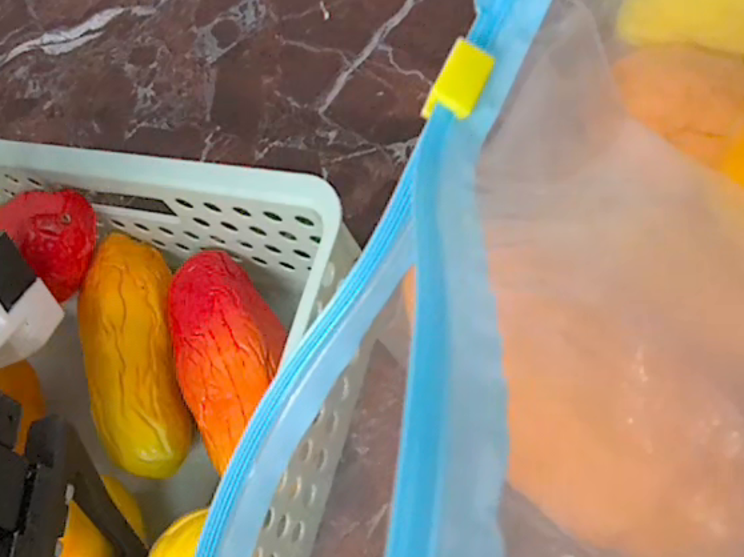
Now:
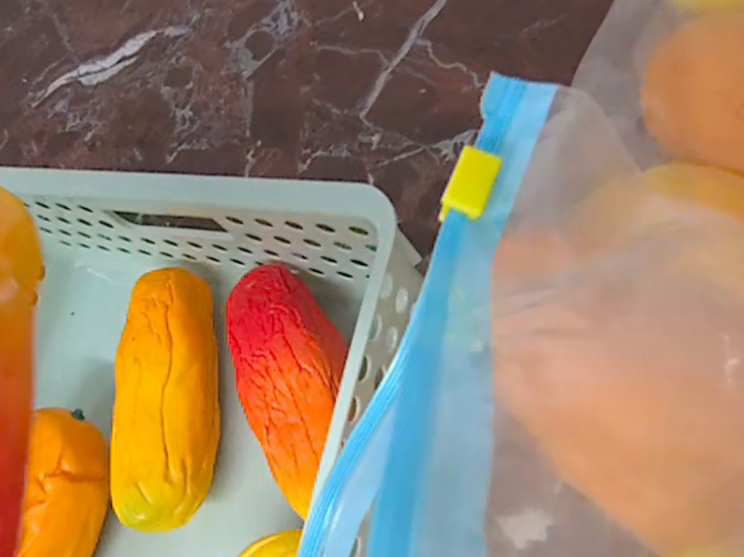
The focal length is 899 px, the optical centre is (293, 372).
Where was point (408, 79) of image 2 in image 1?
[368, 81]
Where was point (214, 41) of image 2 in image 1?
[180, 25]
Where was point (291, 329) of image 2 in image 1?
[230, 310]
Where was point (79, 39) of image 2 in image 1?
[44, 8]
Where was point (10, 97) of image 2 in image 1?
out of view
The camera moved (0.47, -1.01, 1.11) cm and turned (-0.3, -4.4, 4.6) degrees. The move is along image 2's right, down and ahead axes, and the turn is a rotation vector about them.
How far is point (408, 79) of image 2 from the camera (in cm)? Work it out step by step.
Same point in image 1: (368, 81)
Lens distortion: small, but non-square pixels can throw off triangulation
Depth by eye ≈ 43.0 cm
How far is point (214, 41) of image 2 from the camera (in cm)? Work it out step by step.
Same point in image 1: (180, 25)
Lens distortion: small, but non-square pixels can throw off triangulation
Depth by eye ≈ 50.5 cm
